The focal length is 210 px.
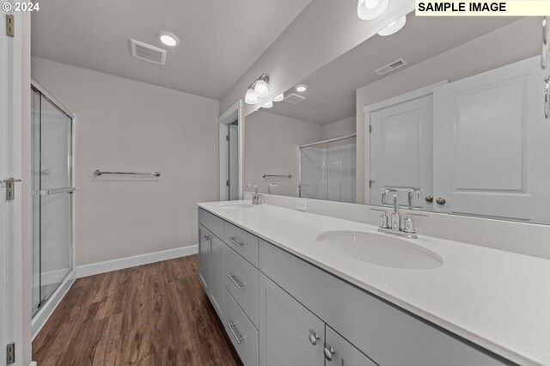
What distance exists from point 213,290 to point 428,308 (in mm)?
1471

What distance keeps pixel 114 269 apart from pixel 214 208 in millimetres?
1721

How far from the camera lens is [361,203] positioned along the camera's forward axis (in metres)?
1.14

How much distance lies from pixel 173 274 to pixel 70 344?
1007 millimetres

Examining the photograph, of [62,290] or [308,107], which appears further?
[62,290]

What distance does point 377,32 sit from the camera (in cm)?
104

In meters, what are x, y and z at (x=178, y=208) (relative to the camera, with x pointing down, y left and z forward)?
(0.35, 1.35, 2.89)

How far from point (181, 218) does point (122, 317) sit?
1442 millimetres

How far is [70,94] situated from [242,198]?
216 cm

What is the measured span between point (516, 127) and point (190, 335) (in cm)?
194

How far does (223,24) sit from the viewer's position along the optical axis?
1.72 m

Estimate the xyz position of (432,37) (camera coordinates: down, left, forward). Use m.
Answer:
(-0.59, -0.64, 0.84)

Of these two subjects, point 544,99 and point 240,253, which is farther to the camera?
point 240,253

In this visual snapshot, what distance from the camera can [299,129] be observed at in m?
1.60

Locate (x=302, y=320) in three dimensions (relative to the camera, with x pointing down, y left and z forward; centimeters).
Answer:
(45, -9, 68)

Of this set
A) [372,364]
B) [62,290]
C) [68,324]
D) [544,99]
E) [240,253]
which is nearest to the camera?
[372,364]

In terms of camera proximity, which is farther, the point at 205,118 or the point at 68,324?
the point at 205,118

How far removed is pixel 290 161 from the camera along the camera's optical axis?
5.54 ft

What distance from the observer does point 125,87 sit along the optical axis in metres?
2.52

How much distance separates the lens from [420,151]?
88cm

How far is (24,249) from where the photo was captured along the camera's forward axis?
102 centimetres

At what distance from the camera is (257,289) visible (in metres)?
0.94

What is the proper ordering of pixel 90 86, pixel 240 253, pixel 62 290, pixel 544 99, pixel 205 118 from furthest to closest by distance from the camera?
pixel 205 118 → pixel 90 86 → pixel 62 290 → pixel 240 253 → pixel 544 99
